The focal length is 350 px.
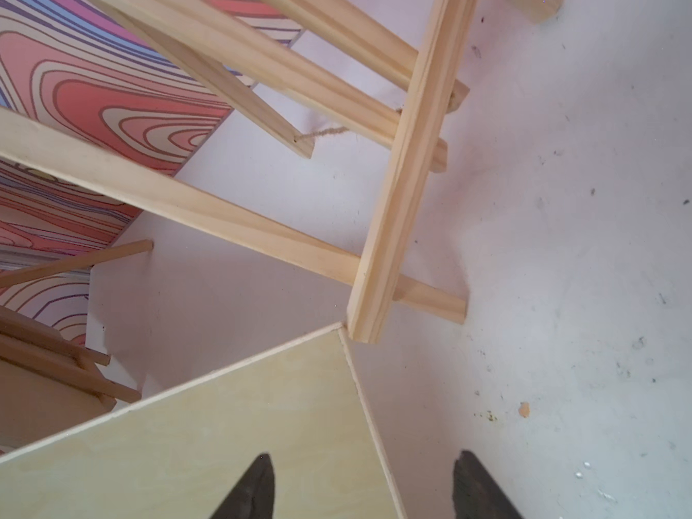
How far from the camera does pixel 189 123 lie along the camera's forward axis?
0.537 metres

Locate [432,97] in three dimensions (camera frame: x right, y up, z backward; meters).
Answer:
(0.038, 0.065, -0.151)

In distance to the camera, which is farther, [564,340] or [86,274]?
[86,274]

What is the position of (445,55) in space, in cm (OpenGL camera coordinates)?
(4.3, 8.2, -15.0)

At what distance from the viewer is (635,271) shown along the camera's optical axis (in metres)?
0.164

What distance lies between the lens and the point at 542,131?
20.6cm

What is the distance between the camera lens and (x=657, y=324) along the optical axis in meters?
0.154

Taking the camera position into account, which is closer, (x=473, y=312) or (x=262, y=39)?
(x=262, y=39)

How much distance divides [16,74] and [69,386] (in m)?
0.362

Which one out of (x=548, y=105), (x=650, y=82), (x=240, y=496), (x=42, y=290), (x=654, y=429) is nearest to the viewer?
(x=240, y=496)

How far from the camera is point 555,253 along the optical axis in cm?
19.0

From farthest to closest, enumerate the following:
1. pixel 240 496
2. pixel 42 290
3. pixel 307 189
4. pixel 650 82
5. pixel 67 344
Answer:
pixel 42 290 > pixel 67 344 > pixel 307 189 > pixel 650 82 > pixel 240 496

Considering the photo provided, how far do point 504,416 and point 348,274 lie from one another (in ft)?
0.390

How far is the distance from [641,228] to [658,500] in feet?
0.385

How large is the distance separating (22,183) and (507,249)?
74.1cm

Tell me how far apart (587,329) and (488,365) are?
0.184ft

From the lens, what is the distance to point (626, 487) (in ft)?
0.486

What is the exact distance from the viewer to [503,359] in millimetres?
197

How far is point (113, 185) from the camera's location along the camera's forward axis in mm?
139

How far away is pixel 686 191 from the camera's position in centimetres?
15.7

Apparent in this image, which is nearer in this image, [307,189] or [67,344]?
[307,189]

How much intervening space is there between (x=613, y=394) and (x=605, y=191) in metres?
0.098

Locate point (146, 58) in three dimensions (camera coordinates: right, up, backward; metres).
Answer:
(-0.242, 0.227, -0.448)
